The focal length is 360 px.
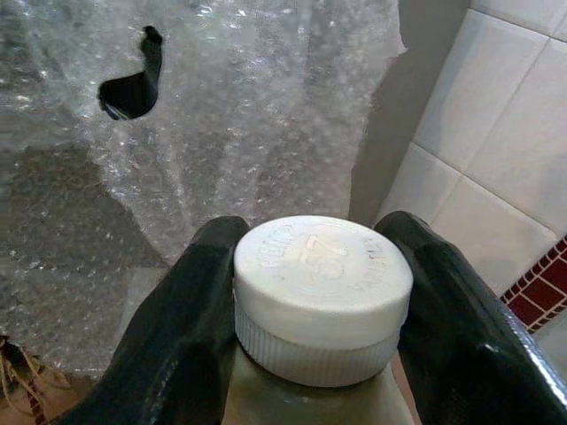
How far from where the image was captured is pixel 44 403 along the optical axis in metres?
0.707

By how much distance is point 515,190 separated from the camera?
1.806ft

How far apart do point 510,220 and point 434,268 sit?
601 mm

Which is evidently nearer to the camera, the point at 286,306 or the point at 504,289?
the point at 286,306

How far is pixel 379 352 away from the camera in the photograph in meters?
0.067

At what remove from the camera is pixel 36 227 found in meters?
0.188

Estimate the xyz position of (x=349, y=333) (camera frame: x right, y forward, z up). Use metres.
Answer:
(0.012, 0.062, -0.022)

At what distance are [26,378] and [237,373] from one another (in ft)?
2.860

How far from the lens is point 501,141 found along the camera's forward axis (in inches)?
21.32

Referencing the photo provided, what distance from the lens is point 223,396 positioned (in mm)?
68

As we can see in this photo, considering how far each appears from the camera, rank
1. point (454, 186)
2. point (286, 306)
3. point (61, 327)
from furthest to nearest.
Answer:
point (454, 186)
point (61, 327)
point (286, 306)

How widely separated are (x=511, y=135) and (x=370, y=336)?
1.897ft

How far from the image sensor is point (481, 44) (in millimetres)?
518

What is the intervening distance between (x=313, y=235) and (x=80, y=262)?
0.595ft

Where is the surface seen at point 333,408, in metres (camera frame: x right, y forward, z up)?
(0.009, 0.067, -0.038)

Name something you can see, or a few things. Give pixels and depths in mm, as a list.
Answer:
- white-capped bottle (320, 296): 64 mm

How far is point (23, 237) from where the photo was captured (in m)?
0.190

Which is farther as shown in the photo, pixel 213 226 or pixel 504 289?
pixel 504 289
